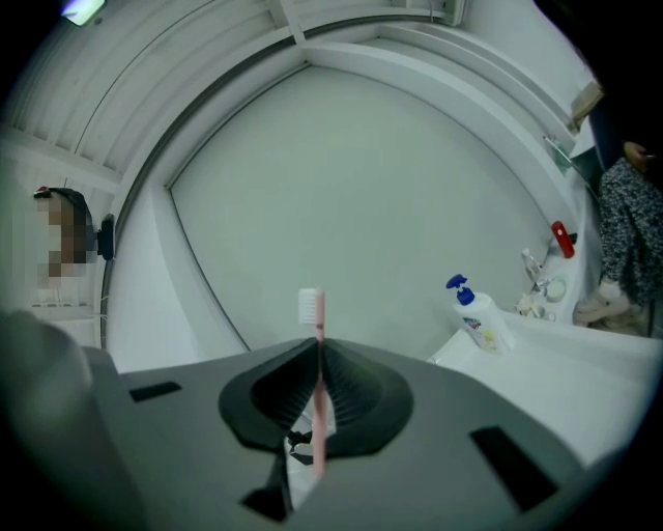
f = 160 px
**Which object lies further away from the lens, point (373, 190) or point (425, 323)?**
Point (373, 190)

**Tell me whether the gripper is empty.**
No, the gripper is holding something.

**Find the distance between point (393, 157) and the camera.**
Approximately 0.557 m

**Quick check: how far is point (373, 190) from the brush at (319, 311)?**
Approximately 0.592 m

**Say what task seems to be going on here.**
The gripper seems to be picking up or moving a toothbrush, perhaps to tidy toiletries.

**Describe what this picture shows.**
A fisheye view shows a gripper holding a pink toothbrush over a pale, plain surface, with a blue-topped pump bottle and other small items on the right and a person partly visible at the edge.

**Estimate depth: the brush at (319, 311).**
Approximately 0.110 m

